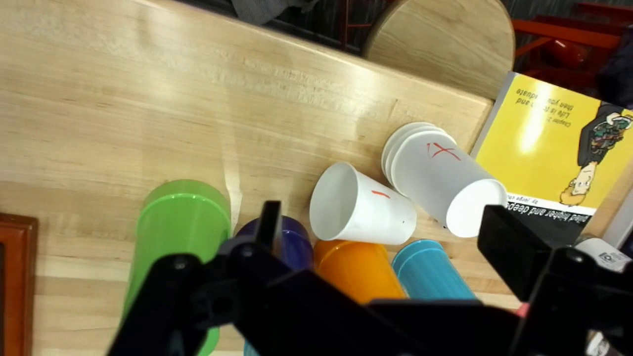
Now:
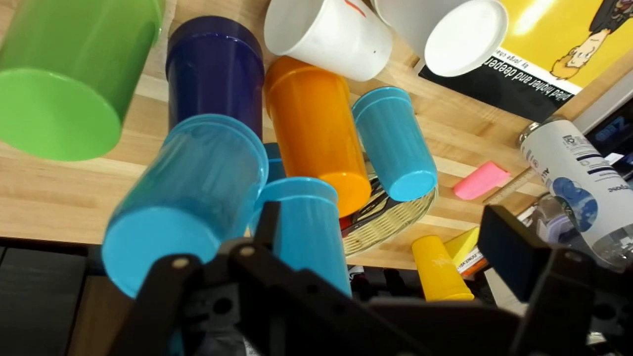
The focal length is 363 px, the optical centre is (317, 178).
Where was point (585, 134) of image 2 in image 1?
[620, 248]
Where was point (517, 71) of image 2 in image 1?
[530, 207]
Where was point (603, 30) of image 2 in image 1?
[590, 163]
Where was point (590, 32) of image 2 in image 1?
[580, 167]
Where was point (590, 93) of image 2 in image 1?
[606, 210]
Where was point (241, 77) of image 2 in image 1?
[298, 262]
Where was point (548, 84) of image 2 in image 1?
[562, 212]
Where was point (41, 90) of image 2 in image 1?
hidden
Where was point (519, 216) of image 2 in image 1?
[592, 341]
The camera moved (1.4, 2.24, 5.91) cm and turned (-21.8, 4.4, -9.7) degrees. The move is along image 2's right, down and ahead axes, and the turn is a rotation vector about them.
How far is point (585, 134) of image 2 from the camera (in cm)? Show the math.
Match in image 1: (620, 248)
Lens distortion: small
Without the rotation = (620, 248) rotated by (21.8, -4.4, 9.7) degrees = (566, 153)
Disparity in x = 566 - 585 = -19 px
Pixels from centre = 566 - 317 = 249 px
Depth = (focal length * move right - pixels from centre * move ahead) / disparity = (363 * 1.4 - 249 * 5.91) / (-19) = (508.2 - 1471.59) / (-19) = -963.39 / (-19) = 50.7 cm
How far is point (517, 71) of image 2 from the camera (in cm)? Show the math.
Match in image 1: (530, 207)
Lens distortion: small
Without the rotation = (530, 207) rotated by (21.8, -4.4, 9.7) degrees = (502, 101)
Disparity in y = 101 - 71 = 30 px
Pixels from centre = 101 - 178 = -77 px
Depth = (focal length * move down - pixels from centre * move ahead) / disparity = (363 * 2.24 - (-77) * 5.91) / 30 = (813.12 - (-455.07)) / 30 = 1268.19 / 30 = 42.3 cm
